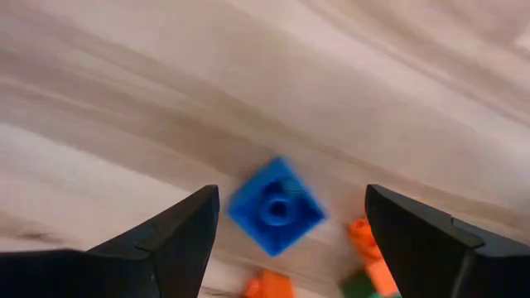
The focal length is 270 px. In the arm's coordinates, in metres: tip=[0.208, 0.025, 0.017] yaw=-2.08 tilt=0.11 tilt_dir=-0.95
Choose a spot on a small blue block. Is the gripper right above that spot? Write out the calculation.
Small blue block: at (276, 206)
Where the gripper would land: (287, 172)
Gap right in the picture ≈ -0.006 m
Gap up in the picture ≈ -0.017 m
Picture right, in the arm's axes = (cos(yaw), sin(yaw)) = (cos(-2.08), sin(-2.08)) = (-0.487, -0.873)
Picture up, in the arm's axes = (-sin(yaw), cos(yaw)) = (0.873, -0.487)
Move = gap right · picture right + gap up · picture up = -0.006 · (-0.487, -0.873) + (-0.017) · (0.873, -0.487) = (-0.012, 0.014) m
Goal = tip + move = (0.208, 0.025) + (-0.012, 0.014) = (0.196, 0.039) m
Distance to move = √((-0.012)² + 0.014²) = 0.018 m
Lined up (within 0.02 m)? 0.018 < 0.02, so yes
